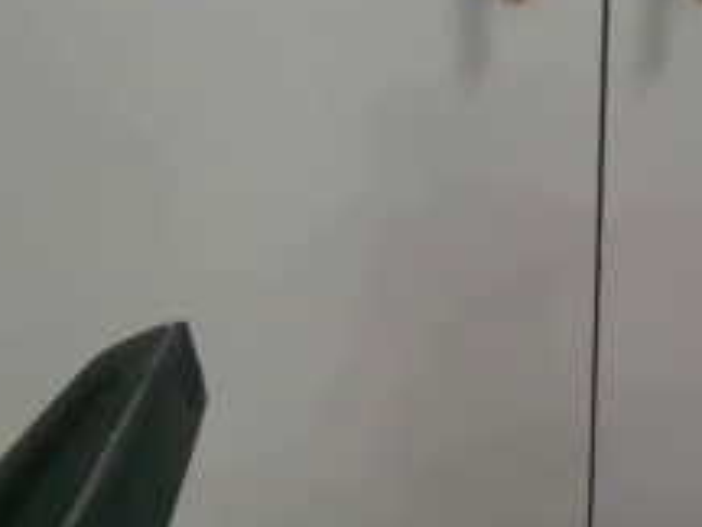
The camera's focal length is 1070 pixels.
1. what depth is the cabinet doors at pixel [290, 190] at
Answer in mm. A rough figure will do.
538
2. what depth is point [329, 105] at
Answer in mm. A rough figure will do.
507
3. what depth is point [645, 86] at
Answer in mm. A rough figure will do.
479
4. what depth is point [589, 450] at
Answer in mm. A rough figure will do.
620
